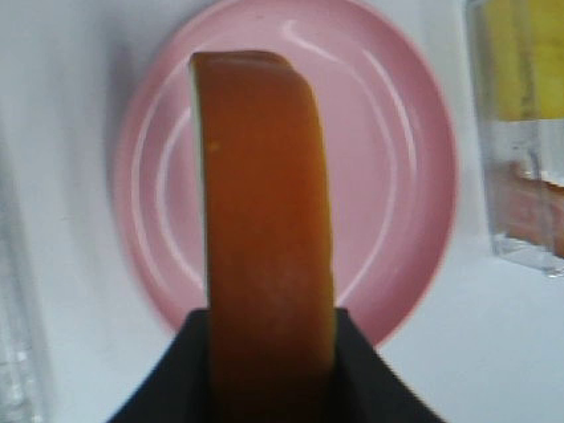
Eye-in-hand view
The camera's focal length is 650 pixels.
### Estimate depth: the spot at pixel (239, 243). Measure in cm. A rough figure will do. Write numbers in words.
nine centimetres

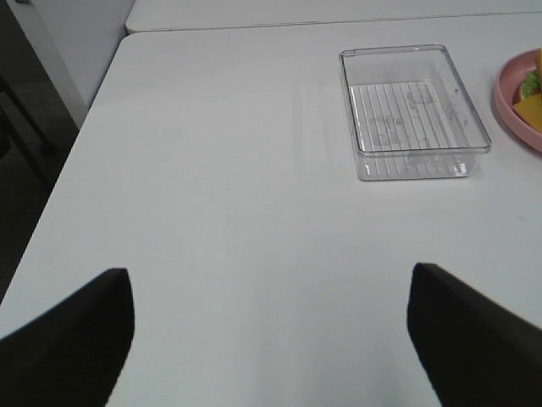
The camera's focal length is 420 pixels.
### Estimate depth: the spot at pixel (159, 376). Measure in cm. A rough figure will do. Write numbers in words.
thirty-four centimetres

